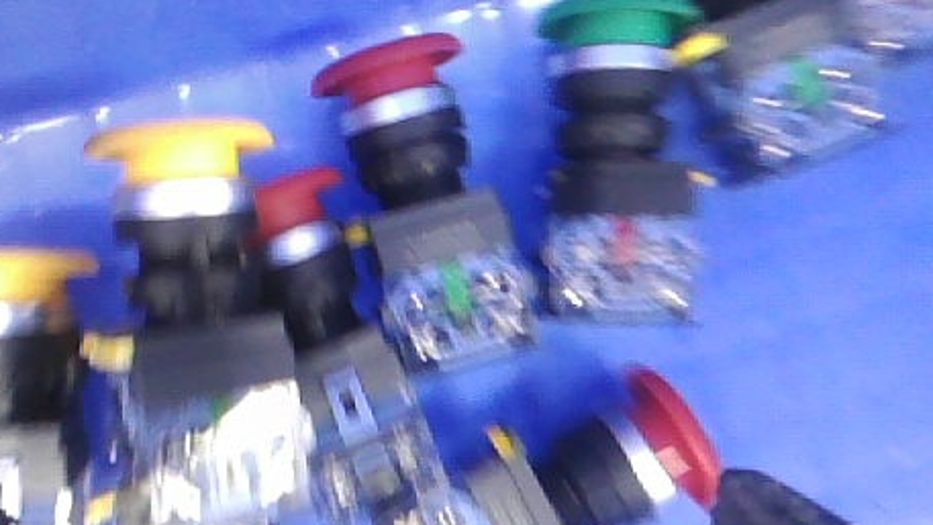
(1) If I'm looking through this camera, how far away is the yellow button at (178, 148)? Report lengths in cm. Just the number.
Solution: 19.1
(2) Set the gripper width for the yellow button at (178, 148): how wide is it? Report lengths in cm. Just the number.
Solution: 1.1
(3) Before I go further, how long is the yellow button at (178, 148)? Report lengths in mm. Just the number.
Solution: 35
